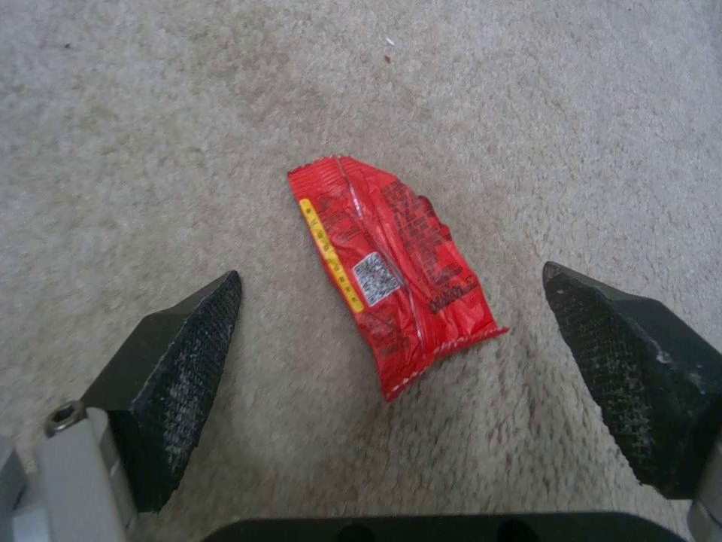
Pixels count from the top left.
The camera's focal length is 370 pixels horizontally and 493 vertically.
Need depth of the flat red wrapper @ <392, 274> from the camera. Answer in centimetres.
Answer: Looks like 13.9 centimetres.
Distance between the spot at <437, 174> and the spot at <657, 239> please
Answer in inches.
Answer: My estimate is 5.2 inches.
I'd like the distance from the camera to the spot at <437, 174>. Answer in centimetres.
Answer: Roughly 17.0 centimetres.
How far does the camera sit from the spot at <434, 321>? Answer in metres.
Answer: The spot at <434, 321> sits about 0.137 metres away.
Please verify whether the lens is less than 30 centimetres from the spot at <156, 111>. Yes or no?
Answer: yes
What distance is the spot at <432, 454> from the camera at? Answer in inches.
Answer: Estimated at 5.2 inches.
